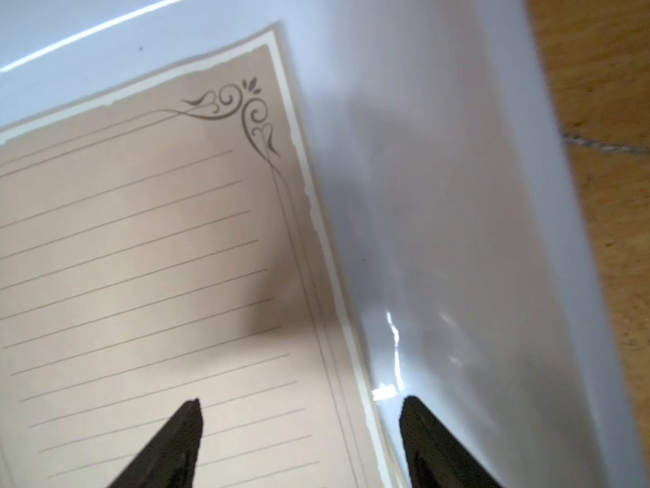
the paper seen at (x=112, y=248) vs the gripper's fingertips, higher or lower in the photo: Higher.
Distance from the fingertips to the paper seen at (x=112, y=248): 9.8cm.
